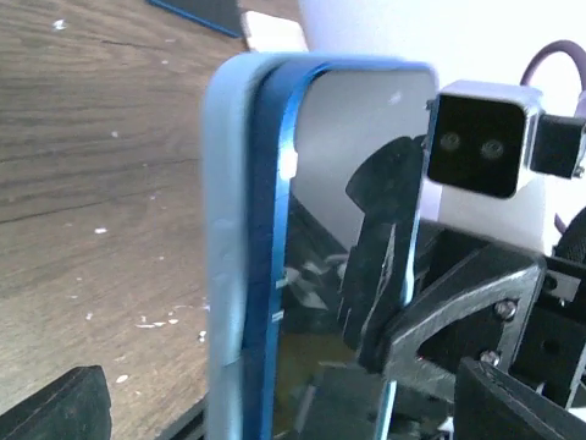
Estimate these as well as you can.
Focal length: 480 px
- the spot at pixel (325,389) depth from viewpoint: 13.3 cm
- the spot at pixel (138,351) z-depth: 34.7 cm
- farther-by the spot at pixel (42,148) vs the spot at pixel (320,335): 18.5 cm
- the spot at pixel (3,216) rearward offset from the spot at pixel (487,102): 8.5 cm
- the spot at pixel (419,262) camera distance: 19.6 cm
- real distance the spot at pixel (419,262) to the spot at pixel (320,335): 8.7 cm
